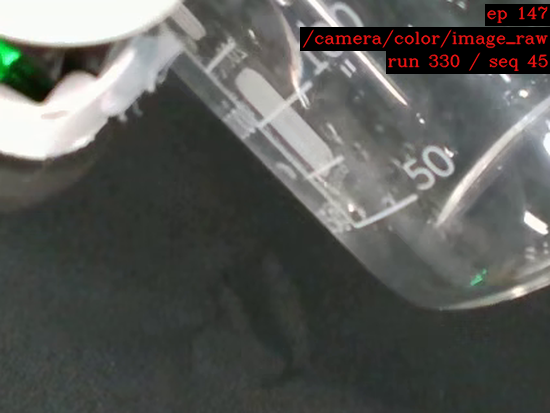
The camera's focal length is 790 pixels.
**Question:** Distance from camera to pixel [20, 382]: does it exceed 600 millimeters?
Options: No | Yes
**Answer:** No

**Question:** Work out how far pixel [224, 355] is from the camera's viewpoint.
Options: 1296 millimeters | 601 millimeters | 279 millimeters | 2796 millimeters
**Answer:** 279 millimeters

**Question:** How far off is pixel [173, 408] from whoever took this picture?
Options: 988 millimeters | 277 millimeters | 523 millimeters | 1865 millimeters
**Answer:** 277 millimeters

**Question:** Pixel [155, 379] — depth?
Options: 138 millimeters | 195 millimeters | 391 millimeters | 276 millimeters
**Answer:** 276 millimeters

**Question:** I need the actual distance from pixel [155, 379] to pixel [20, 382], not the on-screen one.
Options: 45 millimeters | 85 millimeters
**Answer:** 45 millimeters

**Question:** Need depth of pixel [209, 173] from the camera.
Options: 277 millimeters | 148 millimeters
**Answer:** 277 millimeters

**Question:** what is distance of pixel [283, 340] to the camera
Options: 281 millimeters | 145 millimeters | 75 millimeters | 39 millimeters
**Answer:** 281 millimeters

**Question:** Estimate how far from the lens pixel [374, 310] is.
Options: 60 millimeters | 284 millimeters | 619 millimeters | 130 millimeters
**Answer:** 284 millimeters

